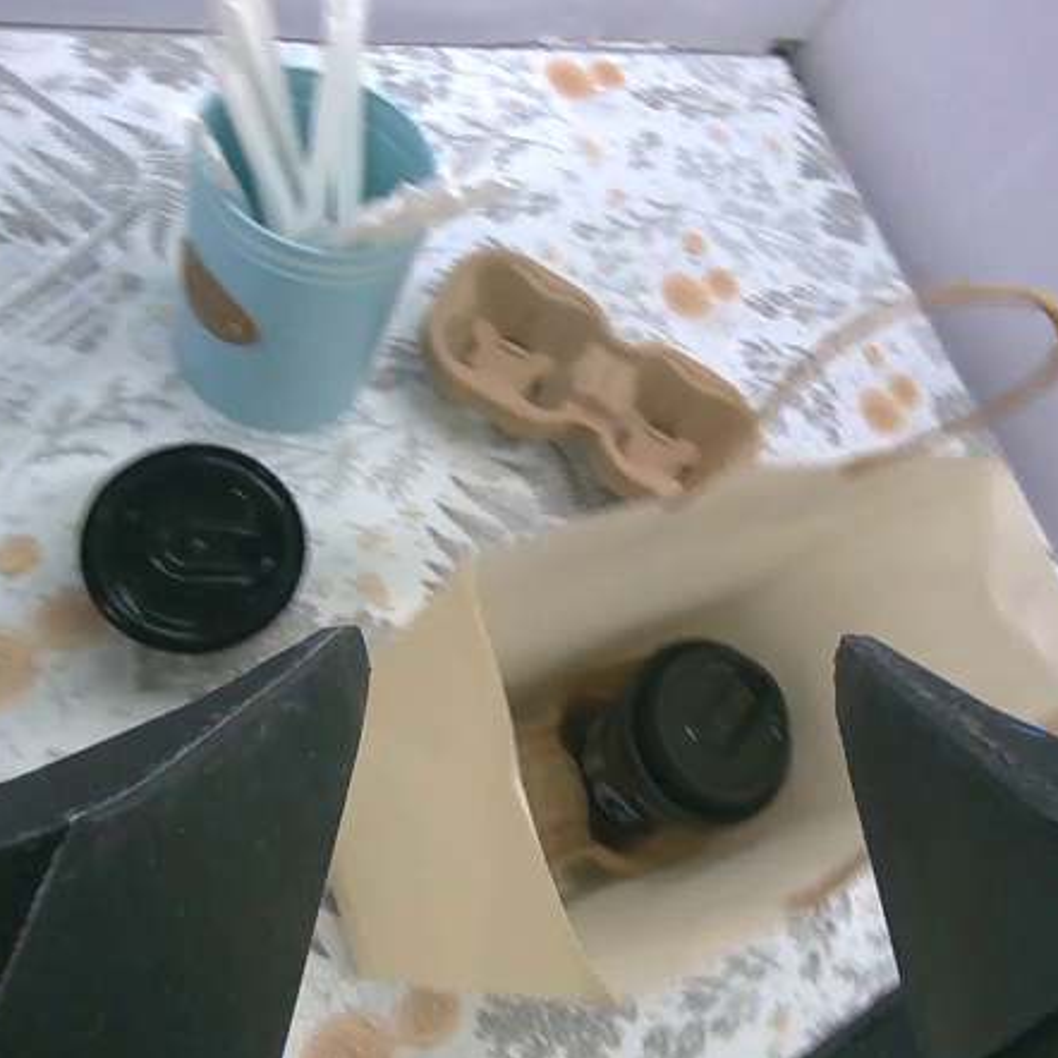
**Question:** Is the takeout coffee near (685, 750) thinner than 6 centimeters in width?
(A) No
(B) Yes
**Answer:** A

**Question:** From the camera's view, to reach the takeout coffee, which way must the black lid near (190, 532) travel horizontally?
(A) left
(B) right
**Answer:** B

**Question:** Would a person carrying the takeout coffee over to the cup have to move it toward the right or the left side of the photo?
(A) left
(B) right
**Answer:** A

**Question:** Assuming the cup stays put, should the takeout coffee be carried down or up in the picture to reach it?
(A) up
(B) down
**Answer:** A

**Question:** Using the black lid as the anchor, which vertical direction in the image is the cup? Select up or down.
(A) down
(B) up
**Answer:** B

